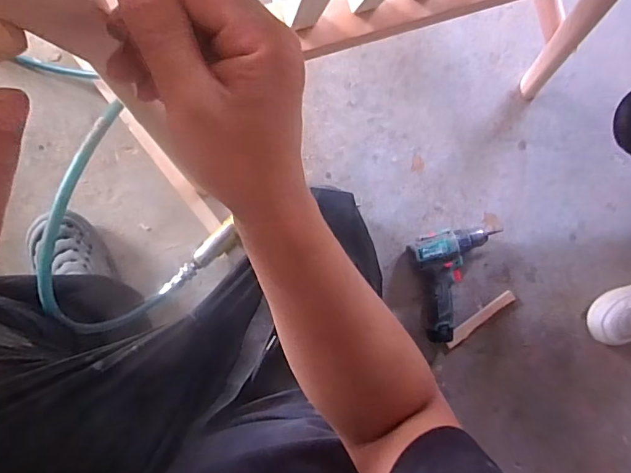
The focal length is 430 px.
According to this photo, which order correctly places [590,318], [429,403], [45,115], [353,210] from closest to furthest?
[429,403] → [353,210] → [45,115] → [590,318]

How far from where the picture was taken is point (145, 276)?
79.5cm

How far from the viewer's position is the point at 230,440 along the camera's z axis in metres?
0.42

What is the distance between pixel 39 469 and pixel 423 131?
760 millimetres

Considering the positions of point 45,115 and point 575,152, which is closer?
point 45,115

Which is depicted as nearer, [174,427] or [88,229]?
[174,427]

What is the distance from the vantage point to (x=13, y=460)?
14.54 inches

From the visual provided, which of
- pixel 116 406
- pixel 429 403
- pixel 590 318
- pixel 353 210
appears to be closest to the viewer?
pixel 429 403

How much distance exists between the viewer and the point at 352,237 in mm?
640

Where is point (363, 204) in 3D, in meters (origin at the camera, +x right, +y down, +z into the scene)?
(0.096, -0.062, 0.838)

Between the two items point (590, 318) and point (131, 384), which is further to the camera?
point (590, 318)

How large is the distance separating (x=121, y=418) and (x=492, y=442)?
71.9 cm

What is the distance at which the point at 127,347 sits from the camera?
0.44 metres

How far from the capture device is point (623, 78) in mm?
902

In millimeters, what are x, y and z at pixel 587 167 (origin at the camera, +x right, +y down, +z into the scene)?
(575, -145, 875)

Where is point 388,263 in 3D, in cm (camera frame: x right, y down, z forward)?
(14.5, 5.4, 84.1)

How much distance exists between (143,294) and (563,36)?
0.85 meters

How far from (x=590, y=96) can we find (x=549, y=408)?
2.155 ft

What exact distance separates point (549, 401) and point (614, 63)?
2.403 feet

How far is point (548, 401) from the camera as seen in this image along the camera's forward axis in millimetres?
846

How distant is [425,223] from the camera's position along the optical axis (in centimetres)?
84.8

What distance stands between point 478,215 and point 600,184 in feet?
0.92

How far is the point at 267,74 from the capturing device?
202mm
